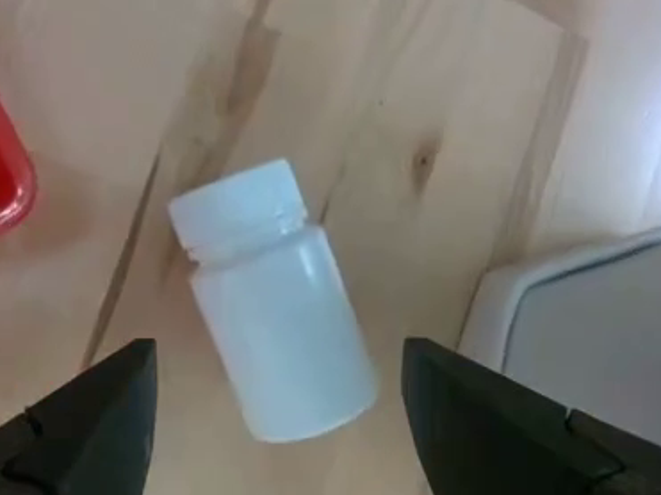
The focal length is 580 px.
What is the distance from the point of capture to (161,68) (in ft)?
0.564

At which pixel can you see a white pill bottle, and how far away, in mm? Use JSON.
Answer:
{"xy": [275, 326], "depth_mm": 146}

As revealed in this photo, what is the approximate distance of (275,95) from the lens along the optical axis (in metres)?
0.185

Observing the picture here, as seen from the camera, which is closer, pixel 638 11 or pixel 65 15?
pixel 65 15

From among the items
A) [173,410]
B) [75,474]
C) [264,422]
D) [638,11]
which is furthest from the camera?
[638,11]

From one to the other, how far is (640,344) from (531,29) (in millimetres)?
131

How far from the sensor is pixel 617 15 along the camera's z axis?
235 millimetres

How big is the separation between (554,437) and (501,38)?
6.95 inches

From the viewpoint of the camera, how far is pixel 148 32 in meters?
0.171

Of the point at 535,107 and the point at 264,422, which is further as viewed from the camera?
the point at 535,107

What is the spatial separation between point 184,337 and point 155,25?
0.095m

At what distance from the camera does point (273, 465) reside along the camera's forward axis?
0.600 feet

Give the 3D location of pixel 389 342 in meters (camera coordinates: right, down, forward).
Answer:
(0.019, 0.032, 0.199)

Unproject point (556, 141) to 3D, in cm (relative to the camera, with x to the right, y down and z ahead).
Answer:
(8.0, -3.8, 22.5)

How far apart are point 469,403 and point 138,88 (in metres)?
0.134

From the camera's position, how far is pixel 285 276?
0.146 metres

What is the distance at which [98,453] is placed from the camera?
0.068 metres

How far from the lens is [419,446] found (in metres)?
0.102
